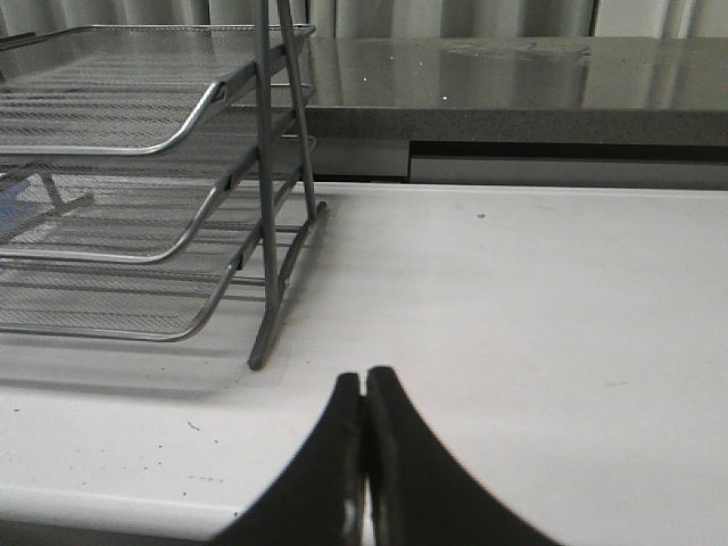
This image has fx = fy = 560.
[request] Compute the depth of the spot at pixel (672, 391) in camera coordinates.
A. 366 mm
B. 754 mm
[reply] A.
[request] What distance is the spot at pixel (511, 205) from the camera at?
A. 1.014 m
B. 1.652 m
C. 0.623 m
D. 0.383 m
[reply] C.
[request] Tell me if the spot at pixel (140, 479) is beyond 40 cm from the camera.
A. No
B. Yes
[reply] A.
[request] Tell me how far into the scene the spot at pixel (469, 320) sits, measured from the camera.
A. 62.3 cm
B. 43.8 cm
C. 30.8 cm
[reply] B.
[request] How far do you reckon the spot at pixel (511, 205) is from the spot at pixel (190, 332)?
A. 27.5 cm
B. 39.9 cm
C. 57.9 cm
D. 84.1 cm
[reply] B.
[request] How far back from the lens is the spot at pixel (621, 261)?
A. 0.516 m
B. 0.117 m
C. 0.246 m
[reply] A.
